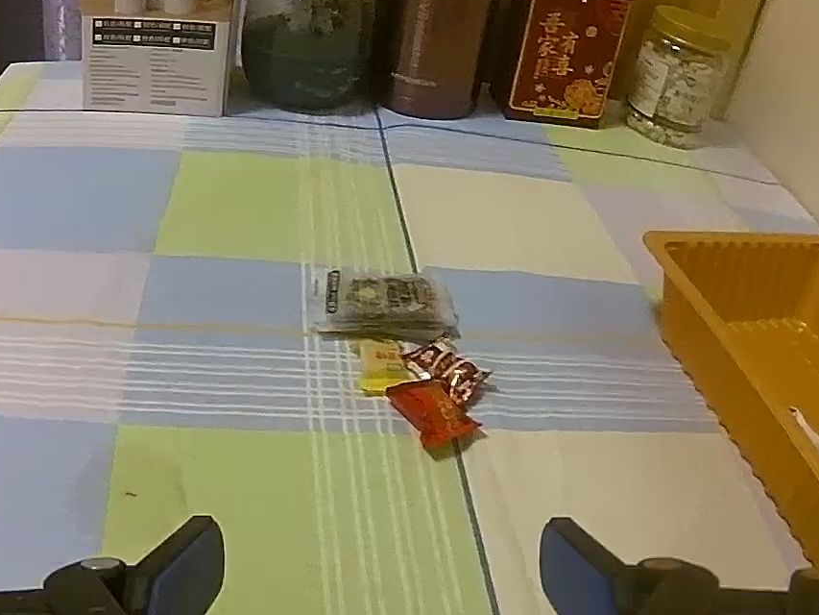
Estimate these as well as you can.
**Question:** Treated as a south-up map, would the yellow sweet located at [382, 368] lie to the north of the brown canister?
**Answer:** yes

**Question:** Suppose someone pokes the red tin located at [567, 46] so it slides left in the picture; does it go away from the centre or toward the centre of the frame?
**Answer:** toward the centre

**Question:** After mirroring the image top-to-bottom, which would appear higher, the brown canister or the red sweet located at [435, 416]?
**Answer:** the red sweet

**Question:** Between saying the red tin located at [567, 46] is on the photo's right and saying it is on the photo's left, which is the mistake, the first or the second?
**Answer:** the second

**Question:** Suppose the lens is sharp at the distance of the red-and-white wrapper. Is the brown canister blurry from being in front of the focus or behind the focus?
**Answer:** behind the focus

